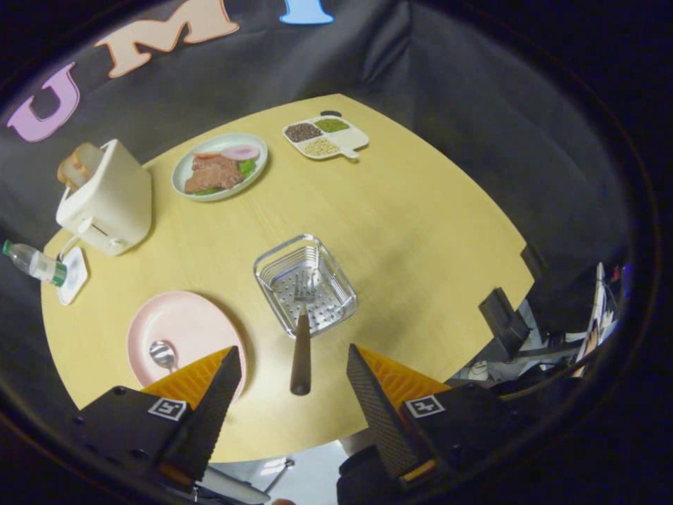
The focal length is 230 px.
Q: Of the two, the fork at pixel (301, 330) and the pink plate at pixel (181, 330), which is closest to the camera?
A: the fork
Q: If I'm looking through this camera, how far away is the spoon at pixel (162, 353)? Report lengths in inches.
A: ~9.0 in
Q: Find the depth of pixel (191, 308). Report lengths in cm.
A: ~26.8 cm
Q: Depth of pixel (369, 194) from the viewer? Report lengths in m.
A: ~0.403 m
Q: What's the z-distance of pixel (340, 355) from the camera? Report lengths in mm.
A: ~275 mm
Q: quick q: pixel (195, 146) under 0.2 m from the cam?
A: no
